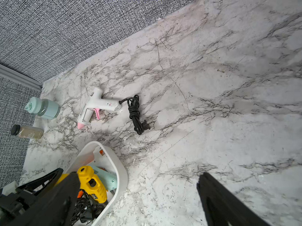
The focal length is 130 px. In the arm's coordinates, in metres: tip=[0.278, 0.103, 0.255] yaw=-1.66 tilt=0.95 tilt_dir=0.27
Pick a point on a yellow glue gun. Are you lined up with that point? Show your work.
Yellow glue gun: at (99, 190)
Spot straight below the gripper: (185, 172)
Offset right in the picture: about -0.183 m
Offset up in the picture: about -0.037 m
Picture right, in the arm's axes = (cos(yaw), sin(yaw)) = (cos(-1.66), sin(-1.66)) = (-0.089, -0.996)
Picture up, in the arm's axes = (-sin(yaw), cos(yaw)) = (0.996, -0.089)
Move = offset right * picture right + offset up * picture up = -0.183 * (-0.089, -0.996) + (-0.037) * (0.996, -0.089) = (-0.021, 0.186) m
New position = tip + move = (0.278, 0.103) + (-0.021, 0.186) = (0.257, 0.289) m
Length of the move = sqrt((-0.021)^2 + 0.186^2) = 0.187 m
Lined up (within 0.02 m)? 0.187 >= 0.02, so no
